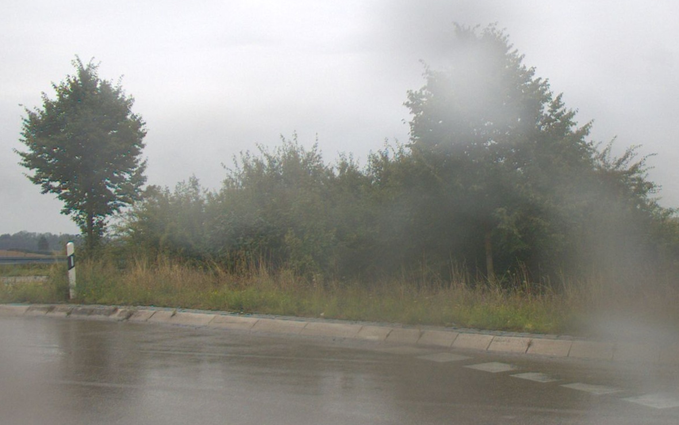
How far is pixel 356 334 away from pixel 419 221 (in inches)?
284

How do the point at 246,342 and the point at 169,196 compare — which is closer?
the point at 246,342

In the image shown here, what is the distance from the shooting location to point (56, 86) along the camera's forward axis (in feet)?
88.0

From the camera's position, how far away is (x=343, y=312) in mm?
14190

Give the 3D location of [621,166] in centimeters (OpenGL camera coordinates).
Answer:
(698, 109, -2256)

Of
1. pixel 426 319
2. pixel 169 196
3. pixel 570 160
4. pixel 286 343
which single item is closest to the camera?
pixel 426 319

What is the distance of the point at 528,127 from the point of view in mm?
18675

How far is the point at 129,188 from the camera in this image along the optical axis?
26.8m

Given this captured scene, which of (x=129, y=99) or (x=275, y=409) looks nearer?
(x=275, y=409)

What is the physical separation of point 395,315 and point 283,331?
1620 mm

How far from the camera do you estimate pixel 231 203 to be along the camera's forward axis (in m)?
23.6

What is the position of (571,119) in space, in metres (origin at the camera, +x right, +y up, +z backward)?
(4.92, 1.88, -19.41)

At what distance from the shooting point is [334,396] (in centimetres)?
804

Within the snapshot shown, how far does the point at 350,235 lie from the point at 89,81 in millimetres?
10725

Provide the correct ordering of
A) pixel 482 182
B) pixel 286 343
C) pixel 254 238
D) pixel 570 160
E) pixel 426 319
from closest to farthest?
pixel 426 319
pixel 286 343
pixel 482 182
pixel 570 160
pixel 254 238

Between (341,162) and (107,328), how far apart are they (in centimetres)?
997

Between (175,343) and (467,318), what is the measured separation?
497 inches

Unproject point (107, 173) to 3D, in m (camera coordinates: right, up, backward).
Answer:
(-6.63, 1.07, -27.22)

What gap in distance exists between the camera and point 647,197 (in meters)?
22.2

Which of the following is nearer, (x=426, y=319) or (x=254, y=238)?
(x=426, y=319)

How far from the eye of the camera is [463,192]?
18.3m

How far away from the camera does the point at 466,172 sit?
19527 millimetres

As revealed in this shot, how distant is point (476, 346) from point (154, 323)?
19.8 ft
